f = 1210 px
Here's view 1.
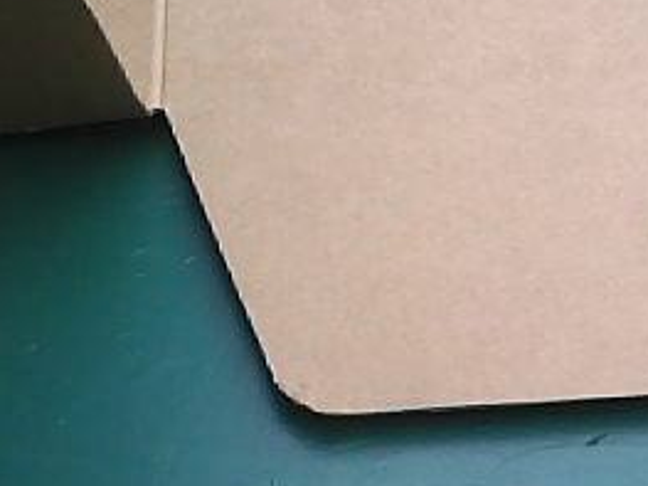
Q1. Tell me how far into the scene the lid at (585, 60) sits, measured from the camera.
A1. ~34.7 cm

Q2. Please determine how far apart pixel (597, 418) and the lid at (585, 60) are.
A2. ~11.4 cm

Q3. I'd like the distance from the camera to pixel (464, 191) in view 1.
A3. ~32.0 cm

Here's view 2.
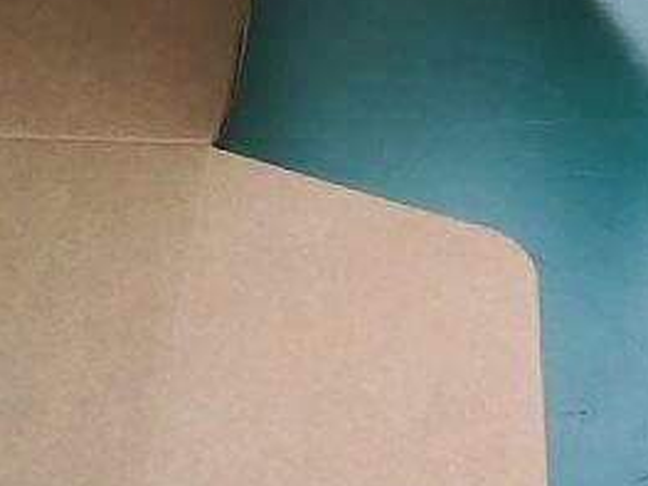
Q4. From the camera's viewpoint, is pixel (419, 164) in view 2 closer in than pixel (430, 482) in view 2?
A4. Nope

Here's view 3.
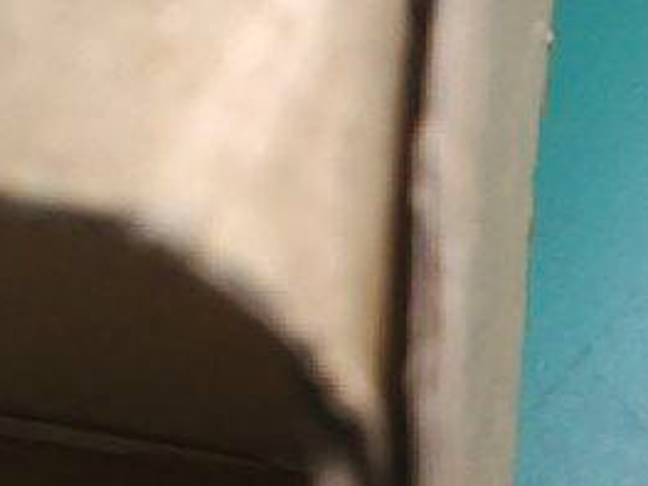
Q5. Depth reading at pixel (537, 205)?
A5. ~29.7 cm

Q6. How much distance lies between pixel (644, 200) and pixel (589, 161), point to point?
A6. ~1.8 cm

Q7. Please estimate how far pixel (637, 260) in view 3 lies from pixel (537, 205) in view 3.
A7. ~2.8 cm

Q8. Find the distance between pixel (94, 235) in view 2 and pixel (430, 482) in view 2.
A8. ~11.9 cm

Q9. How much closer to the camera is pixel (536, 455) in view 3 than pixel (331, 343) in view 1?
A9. 3.8 cm

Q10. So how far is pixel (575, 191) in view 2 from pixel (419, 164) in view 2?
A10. ~4.7 cm

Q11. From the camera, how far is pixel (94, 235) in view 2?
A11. ~34.5 cm

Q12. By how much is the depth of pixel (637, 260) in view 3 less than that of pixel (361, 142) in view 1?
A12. 4.5 cm

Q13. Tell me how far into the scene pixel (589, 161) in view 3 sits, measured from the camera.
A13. ~30.5 cm

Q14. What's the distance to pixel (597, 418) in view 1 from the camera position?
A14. ~28.2 cm

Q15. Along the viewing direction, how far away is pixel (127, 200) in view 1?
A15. ~32.2 cm

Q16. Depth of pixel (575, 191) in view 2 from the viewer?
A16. ~35.8 cm

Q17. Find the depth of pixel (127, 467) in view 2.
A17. ~29.7 cm

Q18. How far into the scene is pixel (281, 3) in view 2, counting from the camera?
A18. ~41.4 cm

